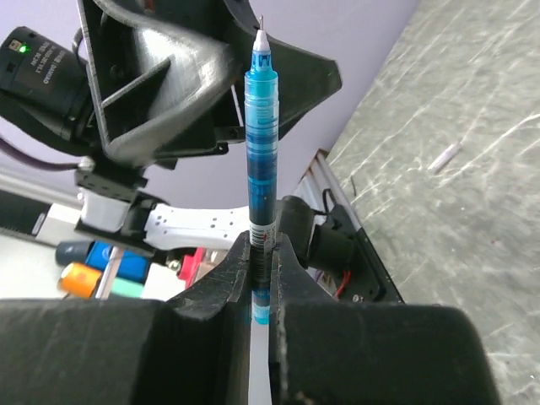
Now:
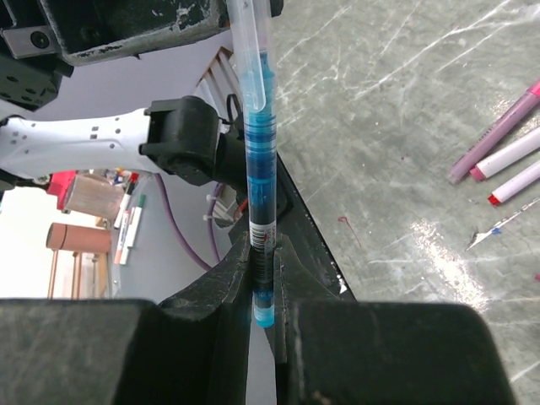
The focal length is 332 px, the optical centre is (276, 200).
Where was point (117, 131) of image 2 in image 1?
[231, 223]
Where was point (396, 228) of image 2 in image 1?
[494, 317]
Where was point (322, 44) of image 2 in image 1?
[405, 139]
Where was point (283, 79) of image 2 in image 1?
[373, 173]
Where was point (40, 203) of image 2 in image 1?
[173, 285]
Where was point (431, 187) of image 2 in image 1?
[528, 272]
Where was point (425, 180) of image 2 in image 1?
[520, 264]
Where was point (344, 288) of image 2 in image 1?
hidden
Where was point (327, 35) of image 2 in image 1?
[410, 132]
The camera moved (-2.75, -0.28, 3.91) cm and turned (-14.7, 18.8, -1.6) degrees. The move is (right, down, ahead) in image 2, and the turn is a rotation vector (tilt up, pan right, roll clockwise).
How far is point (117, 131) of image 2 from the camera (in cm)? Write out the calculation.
In image 1: (231, 223)
Lens distortion: small
Corrected for the turn = (231, 223) rotated by (14.7, -18.8, 1.6) degrees = (108, 131)
Disparity in x = 108 - 117 = -9 px, too small to triangulate
Estimated depth ≈ 36.1 cm
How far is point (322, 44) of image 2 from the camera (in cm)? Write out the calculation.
In image 1: (405, 139)
Lens distortion: small
Corrected for the turn = (405, 139) rotated by (14.7, -18.8, 1.6) degrees = (298, 54)
Disparity in x = 298 - 322 = -24 px
Pixels from centre = 298 - 276 = 22 px
Depth = (focal length * move right - pixels from centre * move ahead) / disparity = (332 * (-2.75) - 22 * 3.91) / (-24) = (-913 - 86.02) / (-24) = -999.02 / (-24) = 41.6 cm
